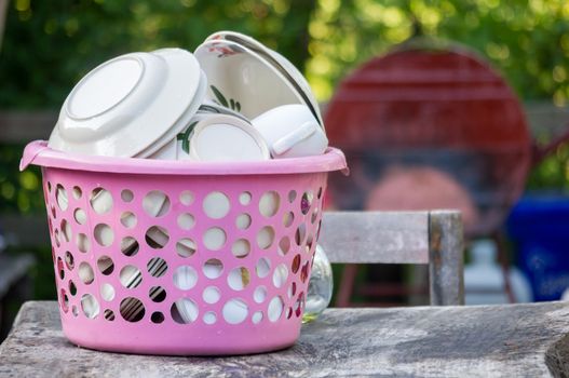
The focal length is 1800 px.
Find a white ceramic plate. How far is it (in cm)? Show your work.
Position in the image: (127, 104)
Edges: (50, 146), (199, 65)
Apparent size = √((199 - 50)² + (146 - 65)²) = 170 px
True size ≈ 23.1 cm
Depth = focal length · true size / apparent size = 1800 · 23.1 / 170 = 244.6 cm
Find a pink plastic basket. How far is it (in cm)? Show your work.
Position in the image: (183, 248)
Edges: (53, 245), (312, 252)
Apparent size = √((312 - 53)² + (252 - 245)²) = 259 px
True size ≈ 35.2 cm
Depth = focal length · true size / apparent size = 1800 · 35.2 / 259 = 244.6 cm
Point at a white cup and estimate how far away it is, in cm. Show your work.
Position in the image: (292, 132)
Edges: (253, 119), (327, 144)
Apparent size = √((327 - 253)² + (144 - 119)²) = 78 px
True size ≈ 11.0 cm
Depth = focal length · true size / apparent size = 1800 · 11.0 / 78 = 253.8 cm
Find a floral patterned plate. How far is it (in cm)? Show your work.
Position in the image: (243, 79)
Edges: (194, 52), (303, 103)
Apparent size = √((303 - 194)² + (103 - 52)²) = 120 px
True size ≈ 18.3 cm
Depth = focal length · true size / apparent size = 1800 · 18.3 / 120 = 274.5 cm
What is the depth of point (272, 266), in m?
2.47
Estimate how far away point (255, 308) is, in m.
2.47
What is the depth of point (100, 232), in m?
2.45
